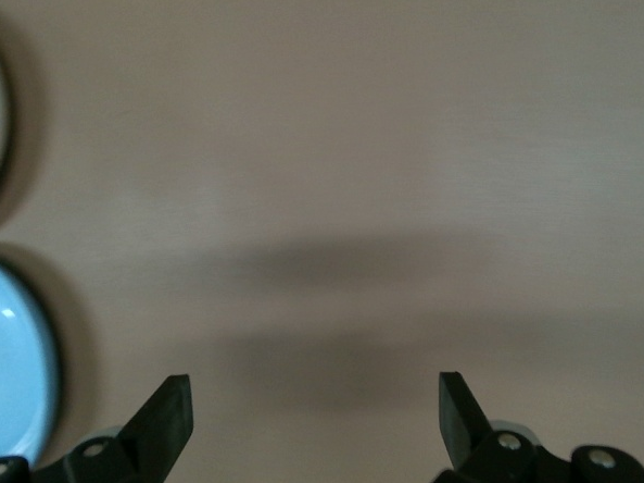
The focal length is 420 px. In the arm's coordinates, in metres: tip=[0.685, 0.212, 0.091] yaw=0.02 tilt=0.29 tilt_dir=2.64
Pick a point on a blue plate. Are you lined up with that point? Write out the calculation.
Blue plate: pixel (26, 360)
Going straight down, the gripper lands at: (362, 330)
Gap right in the image ≈ -0.237 m
Gap up in the image ≈ -0.029 m
Image right, in the arm's axes = (cos(yaw), sin(yaw)) = (cos(0.02), sin(0.02)) = (1.000, 0.020)
Image up, in the arm's axes = (-sin(yaw), cos(yaw)) = (-0.020, 1.000)
Move = gap right · image right + gap up · image up = -0.237 · (1.000, 0.020) + (-0.029) · (-0.020, 1.000) = (-0.236, -0.034) m
New position = tip + move = (0.685, 0.212) + (-0.236, -0.034) = (0.449, 0.178) m
Length of the move = √((-0.236)² + (-0.034)²) = 0.238 m
Lined up (within 0.02 m)? 0.238 ≥ 0.02, so no
